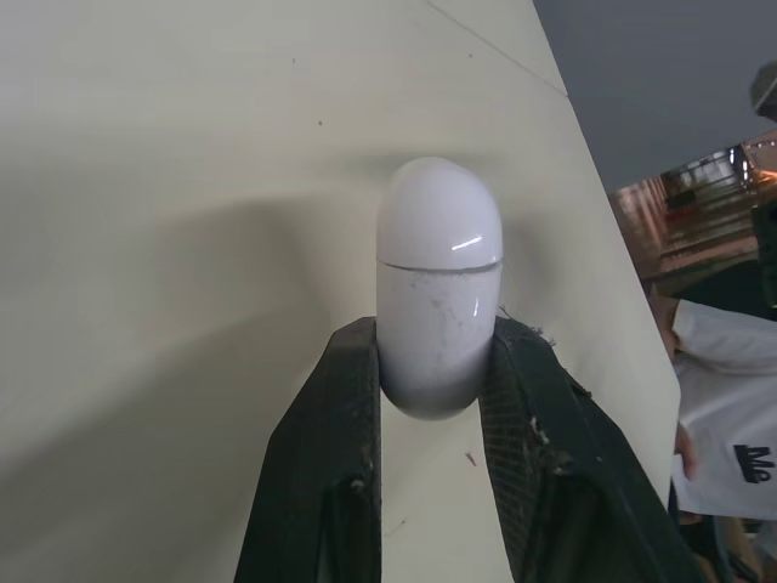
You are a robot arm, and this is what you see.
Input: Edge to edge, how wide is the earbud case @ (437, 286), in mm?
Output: 21mm.
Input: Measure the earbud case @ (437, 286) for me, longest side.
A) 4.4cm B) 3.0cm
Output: A)
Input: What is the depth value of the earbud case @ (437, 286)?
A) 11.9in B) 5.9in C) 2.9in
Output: C)
